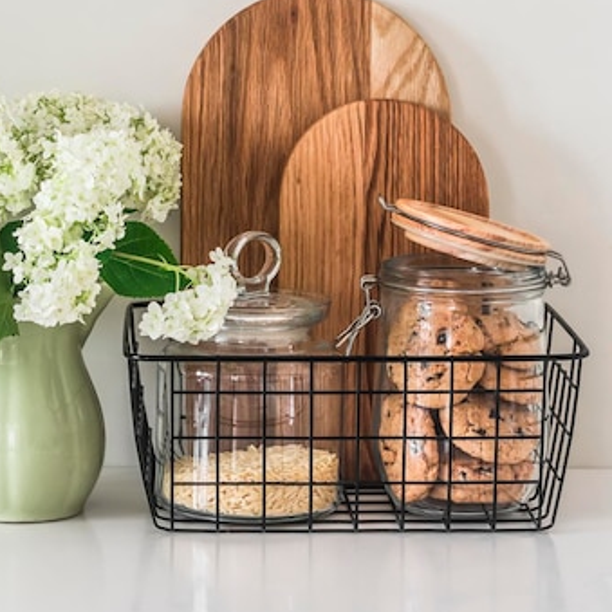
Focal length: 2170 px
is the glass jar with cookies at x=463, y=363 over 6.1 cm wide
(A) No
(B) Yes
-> (B)
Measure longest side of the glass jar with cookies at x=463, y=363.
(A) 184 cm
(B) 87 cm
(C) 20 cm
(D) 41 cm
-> (C)
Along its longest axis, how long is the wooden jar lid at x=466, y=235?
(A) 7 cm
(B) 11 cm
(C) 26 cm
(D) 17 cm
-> (B)
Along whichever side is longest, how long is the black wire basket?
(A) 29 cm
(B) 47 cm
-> (A)
